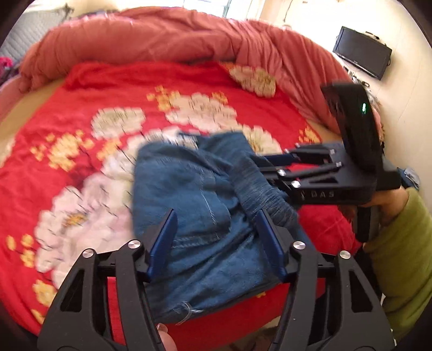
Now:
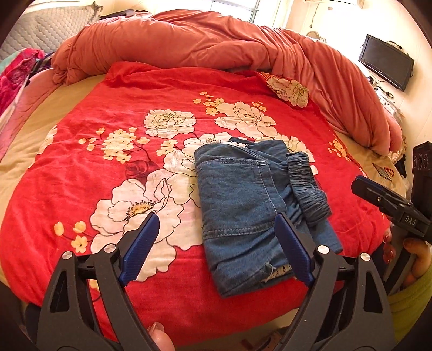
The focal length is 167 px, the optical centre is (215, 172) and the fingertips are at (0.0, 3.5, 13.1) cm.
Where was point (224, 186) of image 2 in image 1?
[160, 190]
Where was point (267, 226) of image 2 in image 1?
[201, 240]
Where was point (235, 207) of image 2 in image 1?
[169, 215]
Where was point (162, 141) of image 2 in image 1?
[106, 143]
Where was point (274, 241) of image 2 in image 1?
[213, 260]
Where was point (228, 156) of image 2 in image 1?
[168, 156]
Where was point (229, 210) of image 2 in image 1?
[162, 218]
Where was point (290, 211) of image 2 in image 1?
[236, 221]
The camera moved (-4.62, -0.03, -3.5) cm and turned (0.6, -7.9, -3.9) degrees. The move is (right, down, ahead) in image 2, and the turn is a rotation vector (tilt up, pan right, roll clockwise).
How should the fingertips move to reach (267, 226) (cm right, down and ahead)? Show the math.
In image 1: (201, 240)
Lens distortion: too large to triangulate
Estimated depth: about 15.9 cm
Right of the camera: about 5.3 cm
Down from the camera: about 5.5 cm
From the fingertips = (right, down, depth) - fingertips = (5.3, 5.5, 15.9) - (0.0, 3.5, 13.1) = (5.3, 2.0, 2.8) cm
Is that point where the fingertips would close? no
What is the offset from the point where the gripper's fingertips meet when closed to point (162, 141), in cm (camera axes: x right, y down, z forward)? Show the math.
In image 1: (106, 143)
Lens distortion: too large to triangulate
Estimated depth: about 28.2 cm
Right of the camera: about -9.3 cm
Down from the camera: about -5.4 cm
From the fingertips = (right, down, depth) - fingertips = (-9.3, -5.4, 28.2) - (0.0, 3.5, 13.1) = (-9.3, -8.9, 15.1) cm
Is that point where the fingertips would close? no
